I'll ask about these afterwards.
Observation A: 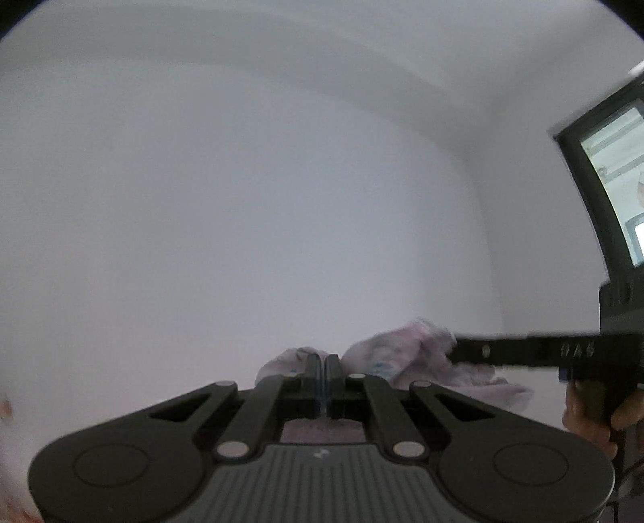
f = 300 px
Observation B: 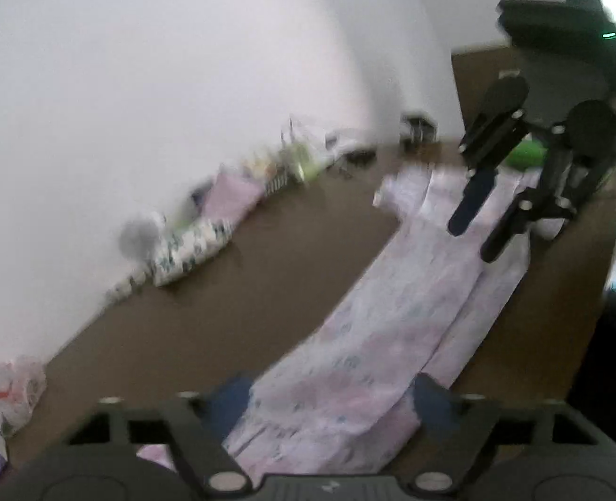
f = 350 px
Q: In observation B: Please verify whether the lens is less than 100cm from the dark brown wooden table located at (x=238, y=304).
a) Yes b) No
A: a) Yes
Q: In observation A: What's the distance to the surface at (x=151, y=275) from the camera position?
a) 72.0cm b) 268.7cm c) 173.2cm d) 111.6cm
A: a) 72.0cm
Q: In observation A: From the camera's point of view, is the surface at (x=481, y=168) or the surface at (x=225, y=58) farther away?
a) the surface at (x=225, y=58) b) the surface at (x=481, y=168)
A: b) the surface at (x=481, y=168)
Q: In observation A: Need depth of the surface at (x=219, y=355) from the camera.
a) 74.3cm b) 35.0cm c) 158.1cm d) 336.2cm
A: a) 74.3cm
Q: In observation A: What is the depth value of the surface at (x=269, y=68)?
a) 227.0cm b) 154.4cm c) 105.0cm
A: c) 105.0cm
